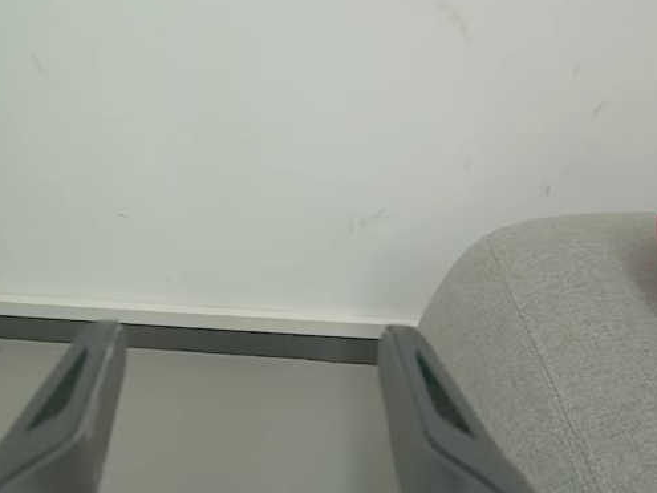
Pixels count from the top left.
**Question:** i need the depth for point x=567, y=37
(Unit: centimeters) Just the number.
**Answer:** 66.4

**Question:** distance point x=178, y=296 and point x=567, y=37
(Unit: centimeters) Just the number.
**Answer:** 51.5

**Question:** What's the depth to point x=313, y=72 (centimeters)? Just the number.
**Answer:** 68.0

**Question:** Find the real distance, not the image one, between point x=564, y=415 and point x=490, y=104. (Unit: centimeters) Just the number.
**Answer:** 43.8

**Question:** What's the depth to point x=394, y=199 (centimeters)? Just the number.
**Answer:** 74.5

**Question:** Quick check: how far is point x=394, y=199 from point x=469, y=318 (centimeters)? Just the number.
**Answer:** 32.5

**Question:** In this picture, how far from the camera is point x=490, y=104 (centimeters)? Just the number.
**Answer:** 69.5

